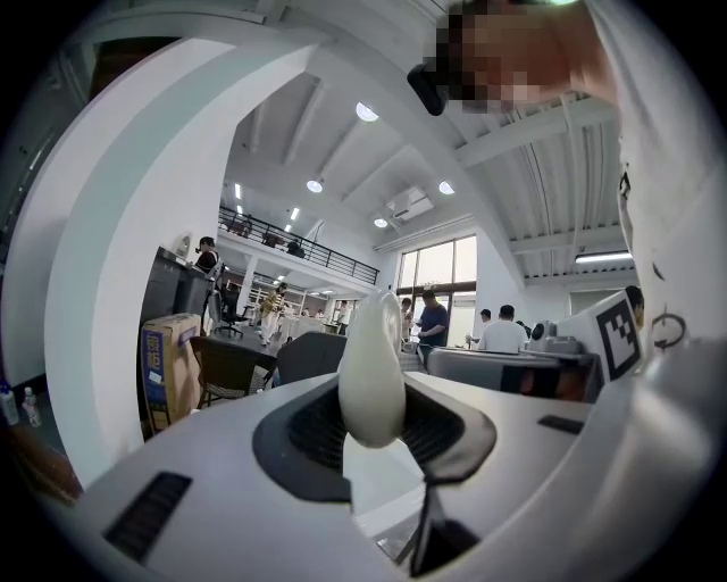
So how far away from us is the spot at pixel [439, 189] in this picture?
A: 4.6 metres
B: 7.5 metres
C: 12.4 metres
A
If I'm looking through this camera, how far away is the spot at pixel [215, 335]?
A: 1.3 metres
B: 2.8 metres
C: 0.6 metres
B
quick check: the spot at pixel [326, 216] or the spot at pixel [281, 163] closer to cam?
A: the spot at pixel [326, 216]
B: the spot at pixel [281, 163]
B
